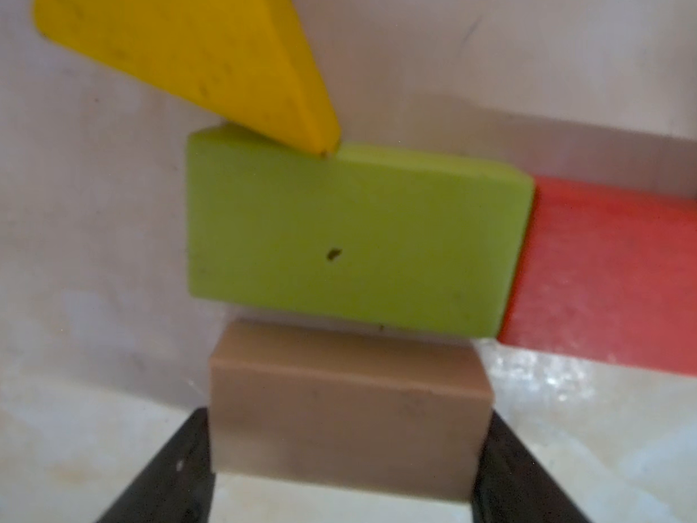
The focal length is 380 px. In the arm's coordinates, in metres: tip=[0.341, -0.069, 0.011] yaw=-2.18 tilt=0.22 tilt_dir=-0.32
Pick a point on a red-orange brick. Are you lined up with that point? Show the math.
Red-orange brick: pixel (674, 283)
Where the gripper would land: (340, 429)
Gap right in the picture: about 0.059 m
Gap up in the picture: about 0.045 m
Picture right, in the arm's axes = (cos(yaw), sin(yaw)) = (cos(-2.18), sin(-2.18)) = (-0.572, -0.820)
Picture up, in the arm's axes = (-sin(yaw), cos(yaw)) = (0.820, -0.572)
Move = gap right * picture right + gap up * picture up = 0.059 * (-0.572, -0.820) + 0.045 * (0.820, -0.572) = (0.003, -0.074) m
New position = tip + move = (0.341, -0.069) + (0.003, -0.074) = (0.344, -0.143) m
Length of the move = sqrt(0.003^2 + (-0.074)^2) = 0.074 m
Lined up (within 0.02 m)? 0.074 >= 0.02, so no
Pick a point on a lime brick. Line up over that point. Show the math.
Lime brick: pixel (349, 241)
Where the gripper would land: (340, 429)
Gap right in the picture: about 0.002 m
Gap up in the picture: about 0.051 m
Picture right, in the arm's axes = (cos(yaw), sin(yaw)) = (cos(-2.18), sin(-2.18)) = (-0.572, -0.820)
Picture up, in the arm's axes = (-sin(yaw), cos(yaw)) = (0.820, -0.572)
Move = gap right * picture right + gap up * picture up = 0.002 * (-0.572, -0.820) + 0.051 * (0.820, -0.572) = (0.041, -0.031) m
New position = tip + move = (0.341, -0.069) + (0.041, -0.031) = (0.382, -0.100) m
Length of the move = sqrt(0.041^2 + (-0.031)^2) = 0.051 m
Already lined up (within 0.02 m)? 0.051 >= 0.02, so no
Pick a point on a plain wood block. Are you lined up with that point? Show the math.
Plain wood block: pixel (349, 395)
Where the gripper would land: (340, 429)
Gap right in the picture: about 0.002 m
Gap up in the picture: about 0.018 m
Picture right, in the arm's axes = (cos(yaw), sin(yaw)) = (cos(-2.18), sin(-2.18)) = (-0.572, -0.820)
Picture up, in the arm's axes = (-sin(yaw), cos(yaw)) = (0.820, -0.572)
Move = gap right * picture right + gap up * picture up = 0.002 * (-0.572, -0.820) + 0.018 * (0.820, -0.572) = (0.014, -0.012) m
New position = tip + move = (0.341, -0.069) + (0.014, -0.012) = (0.355, -0.081) m
Length of the move = sqrt(0.014^2 + (-0.012)^2) = 0.018 m
Lined up (within 0.02 m)? 0.018 < 0.02, so yes
